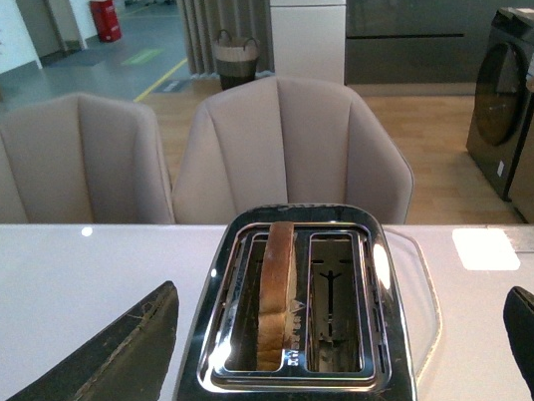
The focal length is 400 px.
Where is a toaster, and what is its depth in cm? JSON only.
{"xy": [342, 386], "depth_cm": 23.7}
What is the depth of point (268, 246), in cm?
29.7
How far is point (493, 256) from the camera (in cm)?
62.3
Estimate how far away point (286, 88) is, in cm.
85.8
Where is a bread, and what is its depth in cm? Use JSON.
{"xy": [278, 283], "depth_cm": 26.7}
